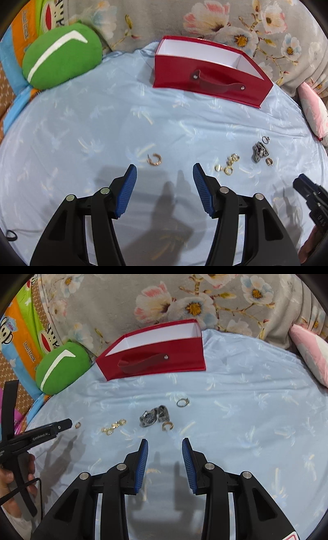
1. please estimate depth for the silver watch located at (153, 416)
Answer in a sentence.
It's 21.7 cm away.
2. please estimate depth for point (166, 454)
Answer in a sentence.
It's 16.7 cm away.
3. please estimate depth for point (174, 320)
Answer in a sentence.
It's 45.8 cm away.
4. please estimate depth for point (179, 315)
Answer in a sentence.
It's 43.4 cm away.
